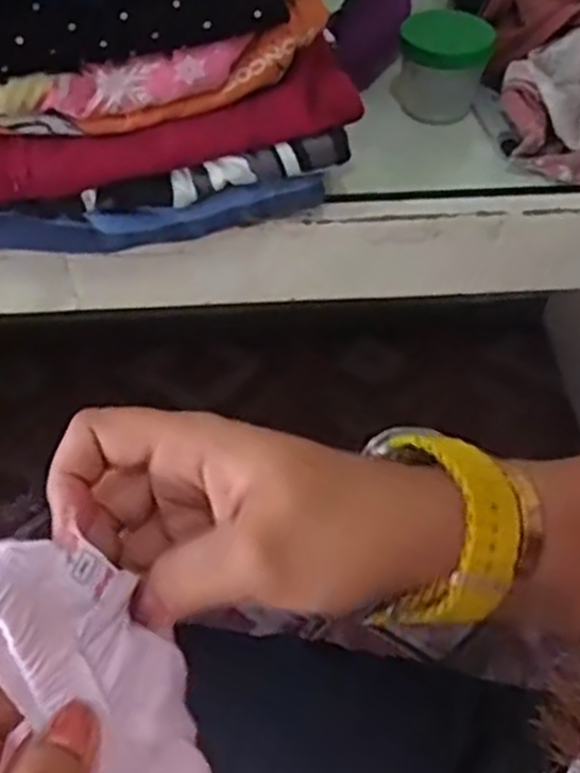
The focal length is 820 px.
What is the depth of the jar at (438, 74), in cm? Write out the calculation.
Edges: (444, 8), (444, 125)
True size ~ 6.5 cm
Size in pixels = 125 - 8 = 117 px
Distance from the camera = focal length * true size / size in pixels = 820 * 6.5 / 117 = 45.6 cm
